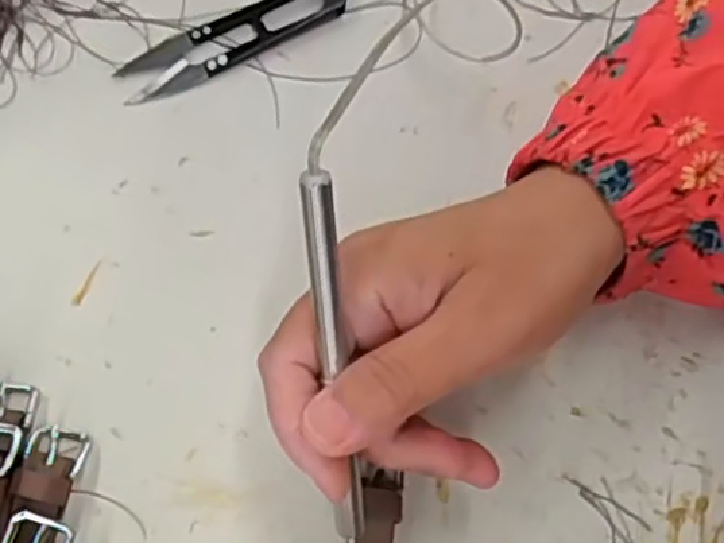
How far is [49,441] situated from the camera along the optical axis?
307 millimetres

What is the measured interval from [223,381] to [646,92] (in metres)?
0.18

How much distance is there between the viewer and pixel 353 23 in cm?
38.1

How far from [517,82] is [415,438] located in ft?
0.57

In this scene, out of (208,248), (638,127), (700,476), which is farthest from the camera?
(208,248)

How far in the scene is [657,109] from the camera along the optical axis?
0.916 feet

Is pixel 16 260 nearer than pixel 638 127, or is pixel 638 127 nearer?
pixel 638 127

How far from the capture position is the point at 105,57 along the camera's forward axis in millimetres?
363

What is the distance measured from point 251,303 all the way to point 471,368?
0.387 feet

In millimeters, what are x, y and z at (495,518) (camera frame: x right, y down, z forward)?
(48, 90, 304)

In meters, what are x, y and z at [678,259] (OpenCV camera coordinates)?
(0.106, -0.003, 0.291)

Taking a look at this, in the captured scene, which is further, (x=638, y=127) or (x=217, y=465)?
(x=217, y=465)

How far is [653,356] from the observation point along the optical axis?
330 mm

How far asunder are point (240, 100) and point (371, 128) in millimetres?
56

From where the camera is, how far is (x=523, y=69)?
37.4 centimetres

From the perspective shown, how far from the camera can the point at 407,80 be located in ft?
1.19

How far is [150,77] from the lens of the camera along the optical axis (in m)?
0.36

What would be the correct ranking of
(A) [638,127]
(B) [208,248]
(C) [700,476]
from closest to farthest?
(A) [638,127], (C) [700,476], (B) [208,248]

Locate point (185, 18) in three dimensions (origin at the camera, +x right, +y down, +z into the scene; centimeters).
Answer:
(-7.5, -10.7, 37.1)

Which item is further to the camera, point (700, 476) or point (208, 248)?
point (208, 248)

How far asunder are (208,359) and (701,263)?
180 millimetres

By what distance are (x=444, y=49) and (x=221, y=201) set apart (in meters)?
0.11

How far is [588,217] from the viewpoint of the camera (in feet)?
0.88
